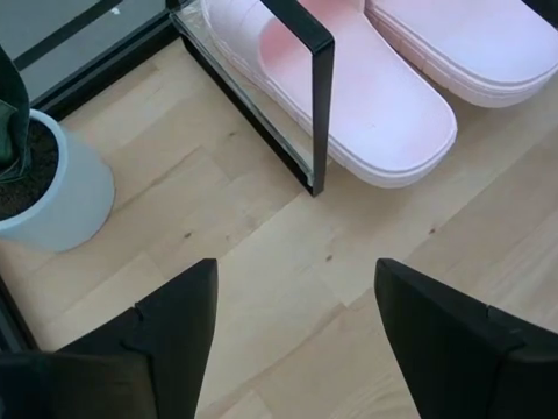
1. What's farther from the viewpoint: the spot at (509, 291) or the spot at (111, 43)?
The spot at (111, 43)
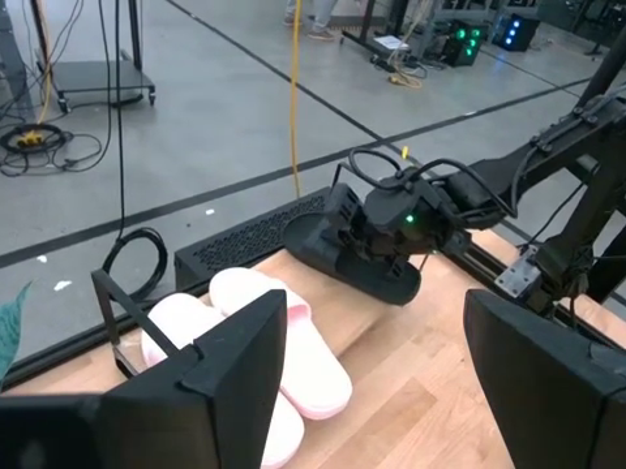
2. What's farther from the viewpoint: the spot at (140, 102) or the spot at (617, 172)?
The spot at (140, 102)
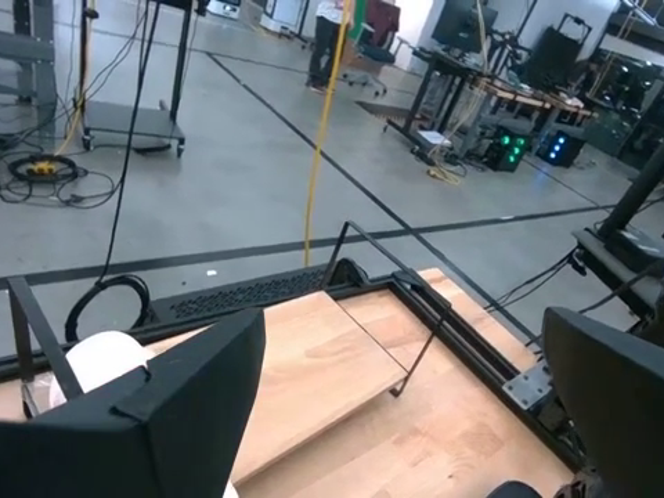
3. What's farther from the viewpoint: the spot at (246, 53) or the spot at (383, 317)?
The spot at (246, 53)
